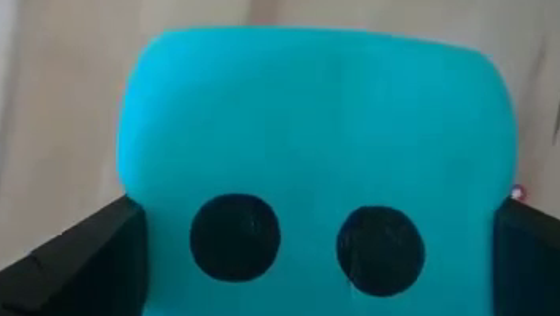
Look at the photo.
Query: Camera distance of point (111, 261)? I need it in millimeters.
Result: Approx. 80 millimeters
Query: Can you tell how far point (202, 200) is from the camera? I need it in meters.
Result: Approx. 0.095 meters
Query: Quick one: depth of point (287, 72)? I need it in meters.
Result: Approx. 0.091 meters
